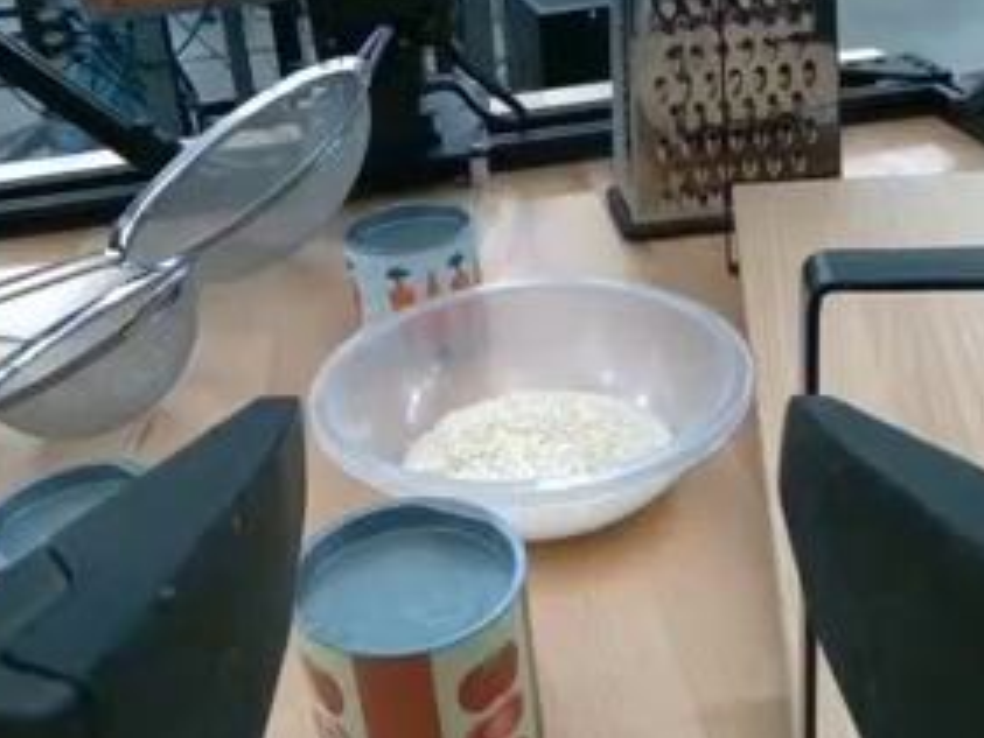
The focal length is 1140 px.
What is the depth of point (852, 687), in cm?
9.3
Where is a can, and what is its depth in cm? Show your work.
Location: (411, 568)
Endpoints: (305, 674), (531, 651)
Apparent size = sqrt((531 - 305)**2 + (674 - 651)**2) = 227 px
Physical size ~ 5.7 cm
Distance = focal length * physical size / apparent size = 1140 * 5.7 / 227 = 28.6 cm
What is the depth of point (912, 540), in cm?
8.3
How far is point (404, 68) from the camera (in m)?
0.724
